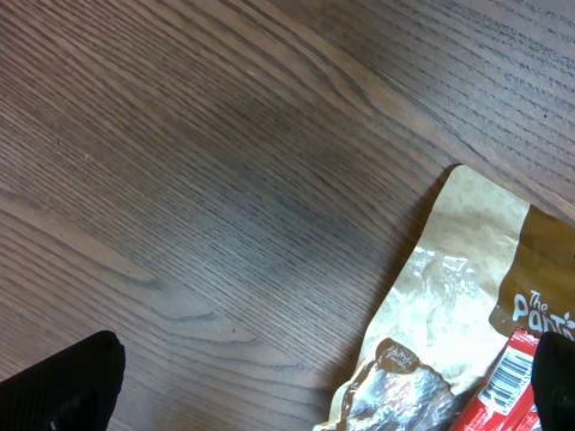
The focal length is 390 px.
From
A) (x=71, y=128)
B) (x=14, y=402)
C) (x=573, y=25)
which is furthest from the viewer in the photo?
(x=71, y=128)

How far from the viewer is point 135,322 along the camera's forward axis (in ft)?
0.825

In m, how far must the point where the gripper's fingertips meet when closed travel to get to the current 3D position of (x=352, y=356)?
0.146

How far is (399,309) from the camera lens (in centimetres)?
19.7

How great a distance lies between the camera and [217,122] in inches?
7.90

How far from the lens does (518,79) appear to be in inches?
6.56

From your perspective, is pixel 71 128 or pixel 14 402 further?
pixel 71 128

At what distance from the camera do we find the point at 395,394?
0.206 meters

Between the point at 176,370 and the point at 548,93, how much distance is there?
0.262m

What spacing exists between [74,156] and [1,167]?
4.7cm

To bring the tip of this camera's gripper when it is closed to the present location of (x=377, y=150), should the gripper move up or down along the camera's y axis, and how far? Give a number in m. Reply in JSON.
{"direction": "up", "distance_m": 0.066}

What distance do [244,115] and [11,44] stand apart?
0.409ft

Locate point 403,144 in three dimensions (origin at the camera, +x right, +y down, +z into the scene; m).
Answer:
(0.057, -0.035, 0.186)

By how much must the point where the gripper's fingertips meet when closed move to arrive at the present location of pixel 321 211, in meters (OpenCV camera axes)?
(0.011, -0.036, 0.110)

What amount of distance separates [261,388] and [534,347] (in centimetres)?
16.1

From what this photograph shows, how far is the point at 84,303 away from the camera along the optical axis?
254 millimetres

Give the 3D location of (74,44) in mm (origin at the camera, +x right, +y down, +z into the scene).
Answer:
(-105, -85, 203)

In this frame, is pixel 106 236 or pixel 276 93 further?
pixel 106 236

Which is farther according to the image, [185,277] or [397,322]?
[185,277]

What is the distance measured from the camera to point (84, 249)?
241 mm

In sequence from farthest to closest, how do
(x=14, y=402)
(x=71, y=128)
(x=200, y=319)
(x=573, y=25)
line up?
(x=200, y=319)
(x=71, y=128)
(x=573, y=25)
(x=14, y=402)

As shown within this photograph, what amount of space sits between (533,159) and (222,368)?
0.214 metres

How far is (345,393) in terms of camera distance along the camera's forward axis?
0.711 feet

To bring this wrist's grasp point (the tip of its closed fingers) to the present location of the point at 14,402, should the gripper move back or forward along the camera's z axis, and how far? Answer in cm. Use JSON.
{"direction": "back", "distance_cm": 2.8}

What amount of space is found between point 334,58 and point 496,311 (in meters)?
0.141

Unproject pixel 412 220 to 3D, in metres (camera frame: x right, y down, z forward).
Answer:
(0.065, 0.003, 0.196)

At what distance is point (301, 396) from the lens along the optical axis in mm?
245
